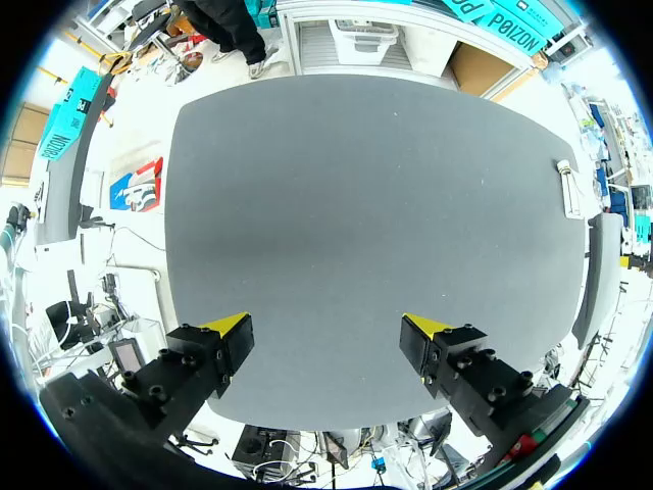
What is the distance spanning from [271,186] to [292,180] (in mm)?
32

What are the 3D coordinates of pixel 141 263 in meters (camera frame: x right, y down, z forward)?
(-1.272, 0.141, 1.078)

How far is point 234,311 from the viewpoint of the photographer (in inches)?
12.51

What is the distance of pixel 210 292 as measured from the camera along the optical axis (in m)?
0.316

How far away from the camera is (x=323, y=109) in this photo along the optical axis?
0.303 metres

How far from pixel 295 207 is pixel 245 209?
78 mm

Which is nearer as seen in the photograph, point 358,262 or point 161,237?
point 358,262

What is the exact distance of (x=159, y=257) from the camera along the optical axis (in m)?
1.083

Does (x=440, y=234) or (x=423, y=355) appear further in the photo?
(x=440, y=234)

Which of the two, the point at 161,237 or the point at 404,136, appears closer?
the point at 404,136

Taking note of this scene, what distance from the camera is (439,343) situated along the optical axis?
6.8 cm

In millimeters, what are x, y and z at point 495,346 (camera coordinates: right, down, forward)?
(373, 228, 325)

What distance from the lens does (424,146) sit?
306 millimetres

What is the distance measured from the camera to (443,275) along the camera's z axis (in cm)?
31.6

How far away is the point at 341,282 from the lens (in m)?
0.316

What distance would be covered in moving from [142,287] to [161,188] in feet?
2.217

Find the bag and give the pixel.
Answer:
(567, 190)

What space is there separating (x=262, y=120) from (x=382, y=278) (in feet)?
1.035
